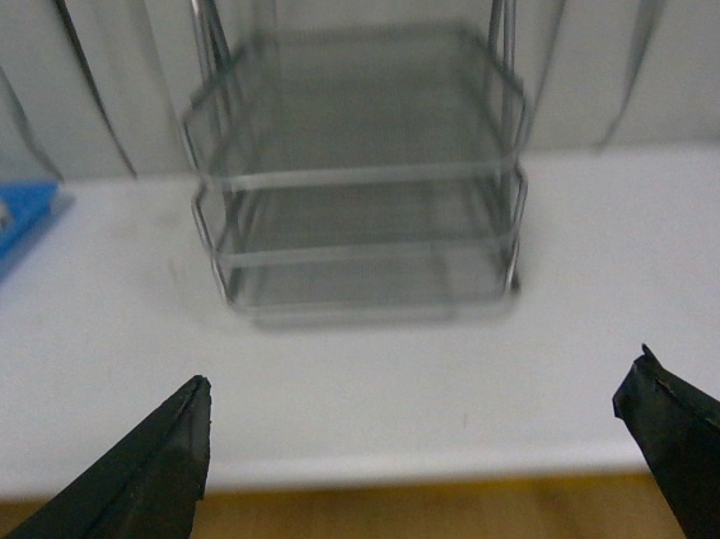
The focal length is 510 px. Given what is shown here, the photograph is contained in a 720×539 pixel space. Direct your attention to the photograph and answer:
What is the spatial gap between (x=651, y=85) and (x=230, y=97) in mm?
524

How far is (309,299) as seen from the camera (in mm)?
506

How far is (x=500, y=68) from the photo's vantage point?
0.437 meters

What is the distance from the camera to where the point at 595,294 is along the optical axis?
48.7 centimetres

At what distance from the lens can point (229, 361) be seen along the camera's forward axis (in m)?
0.447

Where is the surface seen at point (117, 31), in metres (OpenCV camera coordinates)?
(-0.286, -0.282, 0.588)

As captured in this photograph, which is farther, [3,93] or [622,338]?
[3,93]

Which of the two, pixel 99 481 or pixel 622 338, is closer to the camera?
pixel 99 481

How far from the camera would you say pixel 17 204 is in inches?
26.03

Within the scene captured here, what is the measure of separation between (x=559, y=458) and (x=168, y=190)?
0.586m

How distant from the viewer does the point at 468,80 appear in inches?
24.30

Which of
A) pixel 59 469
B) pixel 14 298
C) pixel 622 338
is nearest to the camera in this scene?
pixel 59 469

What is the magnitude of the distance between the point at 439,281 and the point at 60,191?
0.568m

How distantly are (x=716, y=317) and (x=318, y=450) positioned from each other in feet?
1.217

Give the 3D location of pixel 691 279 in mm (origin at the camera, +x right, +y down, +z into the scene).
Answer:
(325, 9, 495)

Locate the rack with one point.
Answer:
[356,172]

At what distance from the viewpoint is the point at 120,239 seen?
611 mm

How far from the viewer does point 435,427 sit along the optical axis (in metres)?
0.382
